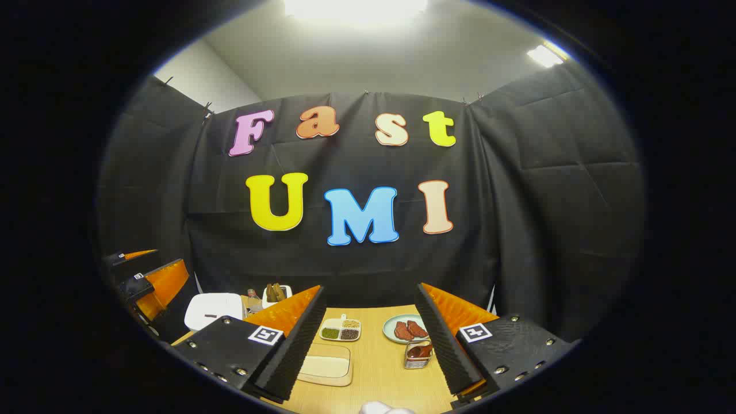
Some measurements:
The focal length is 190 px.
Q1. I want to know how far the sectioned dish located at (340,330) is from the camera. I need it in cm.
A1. 56.6 centimetres

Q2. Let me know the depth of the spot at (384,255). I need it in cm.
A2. 88.3 centimetres

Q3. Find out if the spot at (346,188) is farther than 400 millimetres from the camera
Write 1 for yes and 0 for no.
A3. 1

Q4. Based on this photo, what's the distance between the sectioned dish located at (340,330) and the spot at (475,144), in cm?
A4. 132.5 centimetres

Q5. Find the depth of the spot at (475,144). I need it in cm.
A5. 97.0 centimetres

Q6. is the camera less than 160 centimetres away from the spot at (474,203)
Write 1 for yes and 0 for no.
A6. 1

